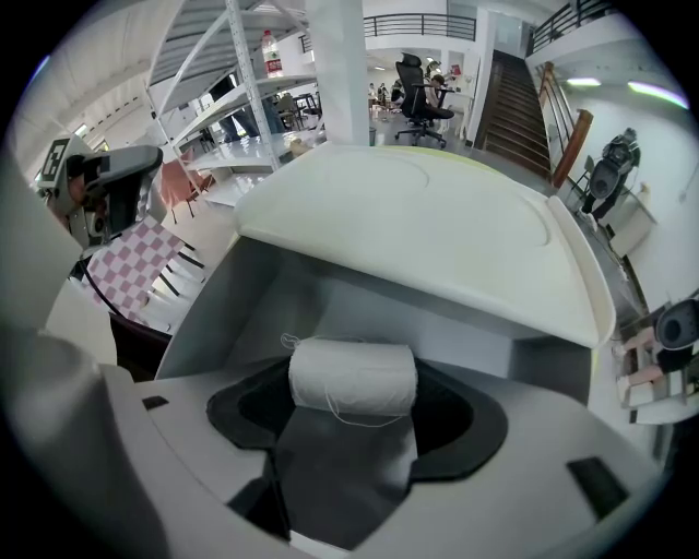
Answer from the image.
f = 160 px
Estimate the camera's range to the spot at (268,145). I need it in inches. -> 26.5in
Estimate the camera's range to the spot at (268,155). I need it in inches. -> 28.6in
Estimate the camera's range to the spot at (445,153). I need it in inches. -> 12.9in
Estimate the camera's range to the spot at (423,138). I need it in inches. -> 70.0in
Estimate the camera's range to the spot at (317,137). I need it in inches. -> 36.3in
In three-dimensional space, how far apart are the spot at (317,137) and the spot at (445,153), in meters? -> 1.004m
